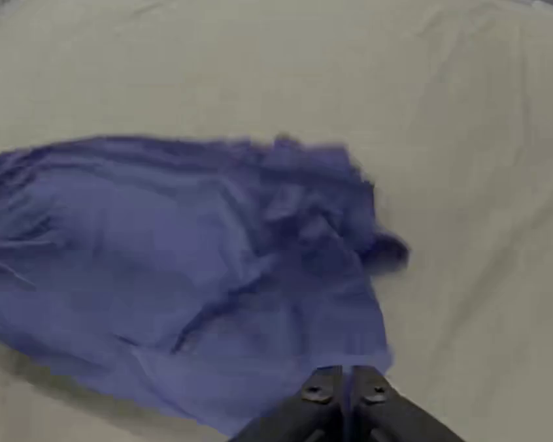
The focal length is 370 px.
Prompt: How far is pixel x=186, y=230 from where the picture was taken?
Options: 14.4 inches | 22.0 inches
Response: 14.4 inches

Prompt: Estimate the camera's range to pixel x=174, y=96.
Options: 198.0 inches | 91.8 inches | 42.6 inches | 19.7 inches
Response: 19.7 inches

Prompt: What depth would a depth sensor at the camera report for pixel x=112, y=115?
Options: 11.5 inches | 55.4 inches | 32.8 inches | 19.4 inches
Response: 19.4 inches

Prompt: Find the difference in distance from the camera, pixel x=31, y=76 versus pixel x=499, y=356.
Options: 25.4 inches | 3.4 inches | 13.0 inches | 6.7 inches
Response: 13.0 inches

Prompt: How far off is pixel x=388, y=263 from whoever took this picture?
Options: 54.1 inches | 26.7 inches | 13.1 inches | 109.9 inches
Response: 13.1 inches

Prompt: What is the depth value of pixel x=537, y=92?
Options: 9.1 inches | 18.3 inches | 4.6 inches | 2.3 inches
Response: 18.3 inches

Prompt: what is distance between pixel x=499, y=356 and pixel x=112, y=115
Options: 12.3 inches | 21.7 inches | 6.9 inches
Response: 21.7 inches

Prompt: How far is it from pixel x=186, y=230 over to pixel x=537, y=92?
Options: 21.7 inches | 2.2 inches | 10.2 inches | 4.8 inches
Response: 21.7 inches

